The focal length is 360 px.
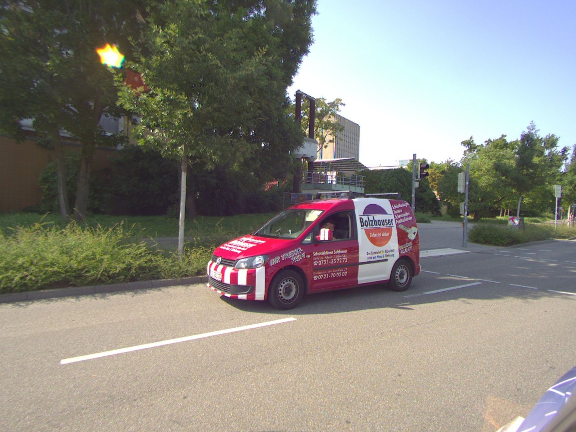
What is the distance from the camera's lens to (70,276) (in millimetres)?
6195

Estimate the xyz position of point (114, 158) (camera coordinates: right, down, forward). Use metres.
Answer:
(-12.07, -3.84, 24.28)

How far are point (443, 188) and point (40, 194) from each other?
3623cm

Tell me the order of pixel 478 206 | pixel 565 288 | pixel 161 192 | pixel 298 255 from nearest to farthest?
pixel 298 255 < pixel 565 288 < pixel 161 192 < pixel 478 206

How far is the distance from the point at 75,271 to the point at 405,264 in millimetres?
6200

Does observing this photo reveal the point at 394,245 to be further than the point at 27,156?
No

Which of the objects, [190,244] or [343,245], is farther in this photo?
[190,244]

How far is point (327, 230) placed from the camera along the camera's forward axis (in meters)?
5.86

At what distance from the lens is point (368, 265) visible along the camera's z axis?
6469 mm

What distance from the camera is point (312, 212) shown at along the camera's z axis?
6503 mm

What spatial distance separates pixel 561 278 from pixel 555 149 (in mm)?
91120

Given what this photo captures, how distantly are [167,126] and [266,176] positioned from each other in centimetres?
1231

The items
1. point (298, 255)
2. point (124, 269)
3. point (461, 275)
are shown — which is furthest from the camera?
point (461, 275)

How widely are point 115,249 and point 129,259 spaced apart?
0.38m

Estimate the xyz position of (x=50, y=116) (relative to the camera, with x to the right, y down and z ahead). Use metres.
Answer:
(-7.65, -3.07, 11.18)

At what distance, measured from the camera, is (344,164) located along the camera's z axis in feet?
247

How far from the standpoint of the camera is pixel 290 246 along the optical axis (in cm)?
561

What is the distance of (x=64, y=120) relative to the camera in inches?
467

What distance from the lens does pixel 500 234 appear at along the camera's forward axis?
1701 cm

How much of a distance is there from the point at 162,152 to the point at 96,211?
17.1m

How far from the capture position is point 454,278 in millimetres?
8388

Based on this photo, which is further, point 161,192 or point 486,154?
point 486,154

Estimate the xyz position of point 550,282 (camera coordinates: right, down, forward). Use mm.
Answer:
(5661, 1389, 7984)
